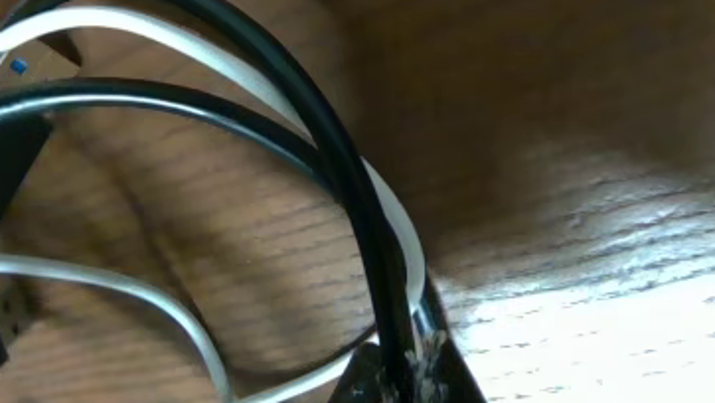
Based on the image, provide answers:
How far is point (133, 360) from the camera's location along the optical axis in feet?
0.486

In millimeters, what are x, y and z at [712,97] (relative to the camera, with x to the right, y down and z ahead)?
(52, -15, 91)

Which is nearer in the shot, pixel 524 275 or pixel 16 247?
pixel 524 275

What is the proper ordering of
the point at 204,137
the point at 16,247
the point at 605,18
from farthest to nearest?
the point at 16,247 → the point at 204,137 → the point at 605,18

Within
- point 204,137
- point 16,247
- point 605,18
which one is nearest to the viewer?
point 605,18

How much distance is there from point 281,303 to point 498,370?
4.4 cm

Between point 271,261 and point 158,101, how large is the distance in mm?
39

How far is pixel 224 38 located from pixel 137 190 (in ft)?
0.127

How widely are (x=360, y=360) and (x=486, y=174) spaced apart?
37 millimetres

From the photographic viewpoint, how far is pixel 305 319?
0.128 metres

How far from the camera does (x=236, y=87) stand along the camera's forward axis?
0.379 ft

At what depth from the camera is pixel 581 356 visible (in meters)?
0.111

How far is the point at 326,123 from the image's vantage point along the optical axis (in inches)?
3.78

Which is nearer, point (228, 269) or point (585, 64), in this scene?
point (585, 64)

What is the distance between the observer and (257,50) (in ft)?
0.323

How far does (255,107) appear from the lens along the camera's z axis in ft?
0.379

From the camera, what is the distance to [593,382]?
11.2cm

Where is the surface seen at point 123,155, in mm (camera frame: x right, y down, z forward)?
(-46, -9, 129)

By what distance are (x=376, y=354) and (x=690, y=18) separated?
66mm

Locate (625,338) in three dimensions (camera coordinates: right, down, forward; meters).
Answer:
(0.046, 0.023, 0.108)

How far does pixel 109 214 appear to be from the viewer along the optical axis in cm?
13.6

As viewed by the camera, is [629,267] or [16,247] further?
[16,247]
